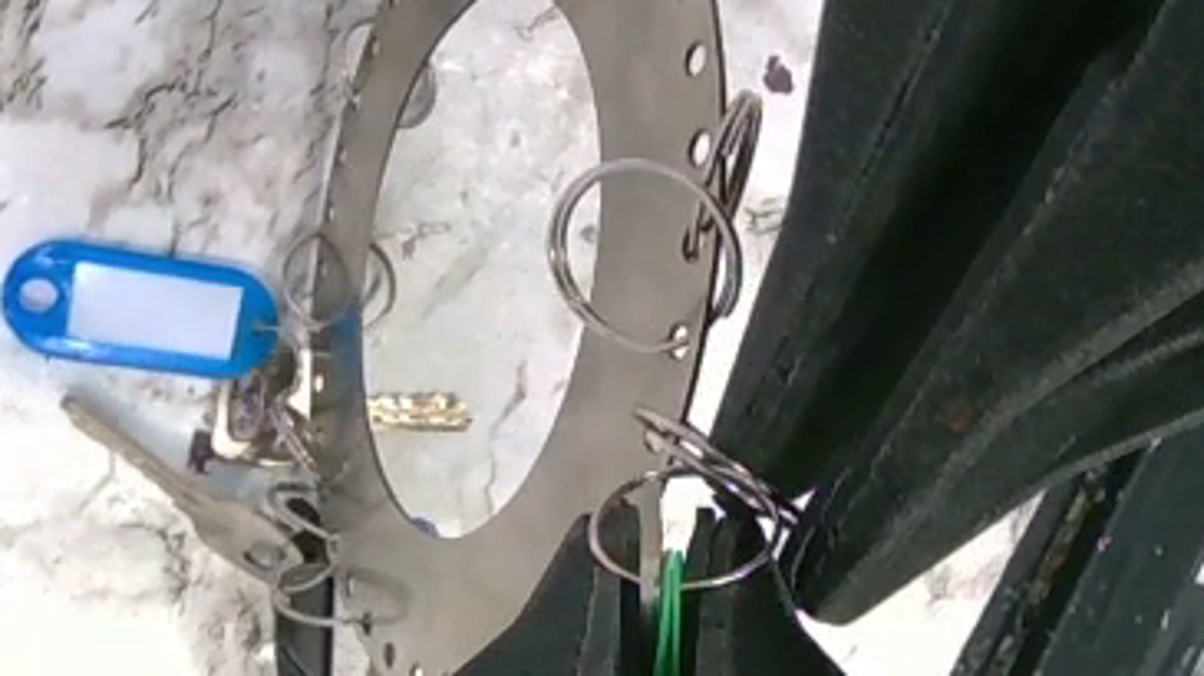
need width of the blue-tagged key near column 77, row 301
I'd put it at 2.1 cm.
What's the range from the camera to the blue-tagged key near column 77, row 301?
It's 23.9 cm away.
